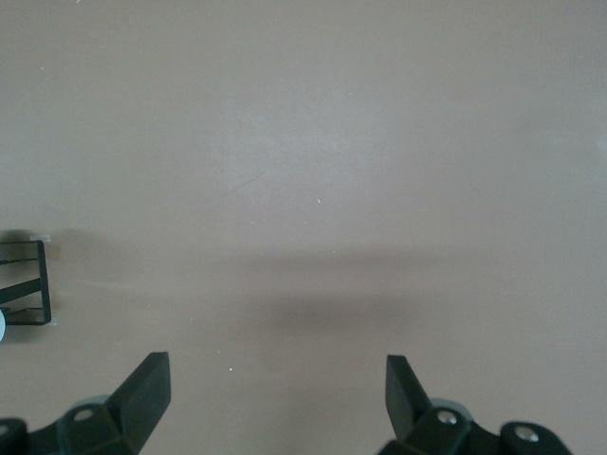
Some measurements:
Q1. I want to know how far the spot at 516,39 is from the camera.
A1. 51.9 cm or so.

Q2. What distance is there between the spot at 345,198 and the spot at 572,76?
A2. Close to 36.9 cm.

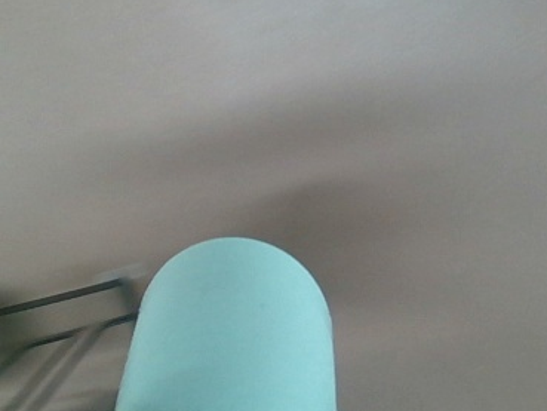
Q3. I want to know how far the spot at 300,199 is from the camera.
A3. 38.5 cm or so.

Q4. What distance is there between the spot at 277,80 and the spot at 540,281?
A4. Close to 22.4 cm.

